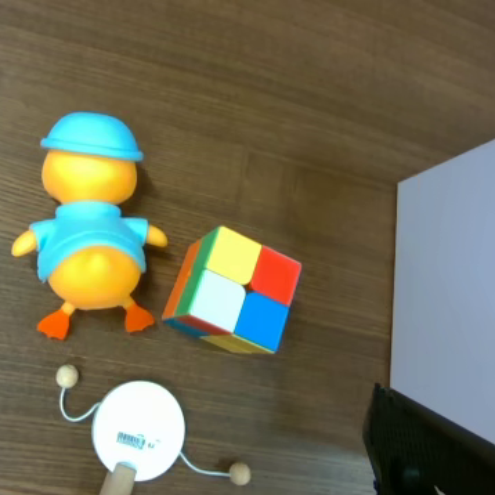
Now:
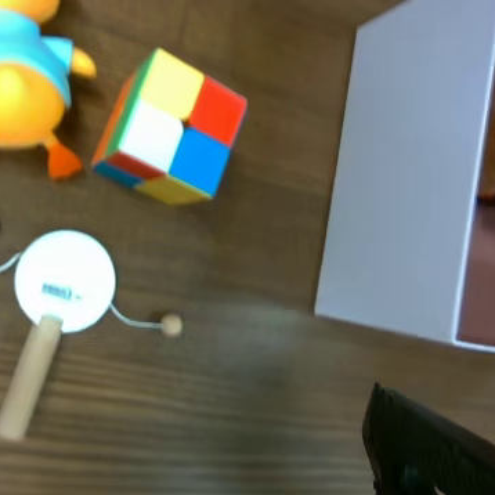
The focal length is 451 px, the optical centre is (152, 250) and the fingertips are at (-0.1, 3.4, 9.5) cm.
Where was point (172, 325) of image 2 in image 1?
[240, 474]
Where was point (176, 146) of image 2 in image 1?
[239, 308]
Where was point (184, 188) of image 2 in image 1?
[249, 345]
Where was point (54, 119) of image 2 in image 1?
[132, 285]
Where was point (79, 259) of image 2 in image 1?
[152, 408]
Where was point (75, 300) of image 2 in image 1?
[147, 448]
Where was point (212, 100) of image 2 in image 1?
[270, 266]
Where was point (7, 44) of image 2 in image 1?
[96, 230]
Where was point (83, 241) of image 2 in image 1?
[155, 391]
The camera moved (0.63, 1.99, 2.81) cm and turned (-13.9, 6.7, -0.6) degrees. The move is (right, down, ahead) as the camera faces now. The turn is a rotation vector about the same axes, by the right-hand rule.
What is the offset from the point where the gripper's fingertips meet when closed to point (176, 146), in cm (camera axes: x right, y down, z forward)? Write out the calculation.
Same point in image 1: (239, 308)
Lens distortion: small
Corrected for the turn = (239, 308) rotated by (13.9, -6.7, 0.6) degrees = (185, 198)
Parallax in y = 198 − 146 = 52 px
Pixels from centre = 198 − 250 = -52 px
Depth = (focal length × move down − pixels from centre × move ahead) / parallax = (451 × 1.99 − (-52) × 2.81) / 52 = (897.49 − (-146.12)) / 52 = 1043.61 / 52 = 20.1 cm
Right of the camera = (x − centre x) × depth / focal length = (176 − 152) × 20.1 / 451 = 1.1 cm
Down from the camera = (y − centre y) × depth / focal length = (146 − 250) × 20.1 / 451 = -4.6 cm
From the fingertips = (right, down, depth) − fingertips = (1.1, -4.6, 20.1) − (-0.1, 3.4, 9.5) = (1.2, -8.0, 10.6) cm
Between the fingers? no
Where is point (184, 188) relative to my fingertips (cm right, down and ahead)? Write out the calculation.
Same point in image 1: (249, 345)
Lens distortion: small
Corrected for the turn = (249, 345) rotated by (13.9, -6.7, 0.6) degrees = (193, 234)
Parallax in y = 234 − 188 = 46 px
Pixels from centre = 234 − 250 = -16 px
Depth = (focal length × move down − pixels from centre × move ahead) / parallax = (451 × 1.99 − (-16) × 2.81) / 46 = (897.49 − (-44.96)) / 46 = 942.45 / 46 = 20.5 cm
Right of the camera = (x − centre x) × depth / focal length = (184 − 152) × 20.5 / 451 = 1.5 cm
Down from the camera = (y − centre y) × depth / focal length = (188 − 250) × 20.5 / 451 = -2.8 cm
From the fingertips = (right, down, depth) − fingertips = (1.5, -2.8, 20.5) − (-0.1, 3.4, 9.5) = (1.6, -6.2, 11.0) cm
Between the fingers? no
